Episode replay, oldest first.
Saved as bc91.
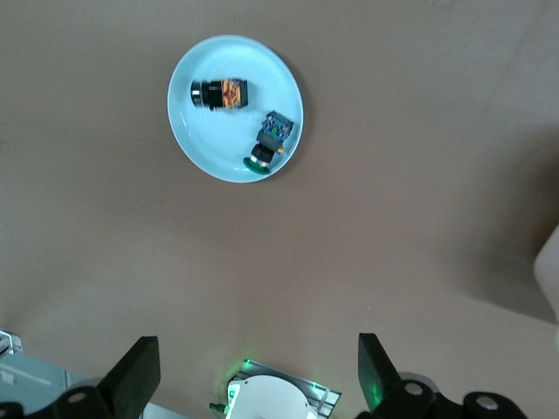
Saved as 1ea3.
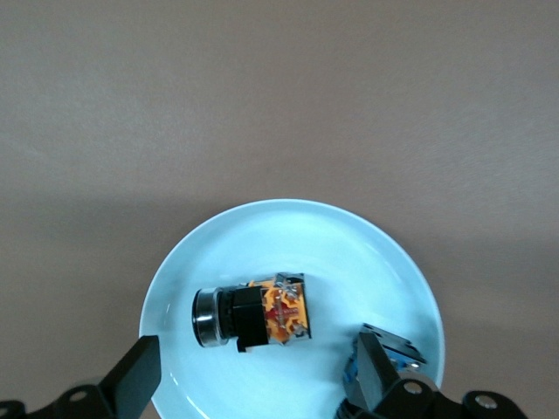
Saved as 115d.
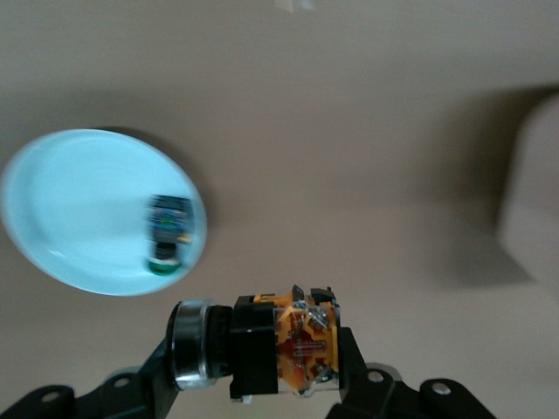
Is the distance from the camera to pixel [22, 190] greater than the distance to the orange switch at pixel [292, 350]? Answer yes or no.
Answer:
Yes.
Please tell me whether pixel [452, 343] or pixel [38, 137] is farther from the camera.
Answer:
pixel [452, 343]
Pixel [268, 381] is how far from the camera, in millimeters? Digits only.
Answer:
124
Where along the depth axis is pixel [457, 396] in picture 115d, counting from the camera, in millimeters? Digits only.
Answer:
98
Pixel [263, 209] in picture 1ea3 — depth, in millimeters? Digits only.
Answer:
207
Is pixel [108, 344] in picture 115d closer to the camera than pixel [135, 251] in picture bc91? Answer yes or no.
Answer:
Yes.
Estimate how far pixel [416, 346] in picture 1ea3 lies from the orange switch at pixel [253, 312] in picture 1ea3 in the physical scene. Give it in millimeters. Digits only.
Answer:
104
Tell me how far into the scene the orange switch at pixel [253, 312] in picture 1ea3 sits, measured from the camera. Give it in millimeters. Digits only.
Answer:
190
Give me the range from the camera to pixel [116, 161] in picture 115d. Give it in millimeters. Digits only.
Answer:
325
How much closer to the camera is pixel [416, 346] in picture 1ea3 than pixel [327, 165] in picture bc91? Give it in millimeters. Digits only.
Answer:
250
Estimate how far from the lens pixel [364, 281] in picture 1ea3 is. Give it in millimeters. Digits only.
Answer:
212
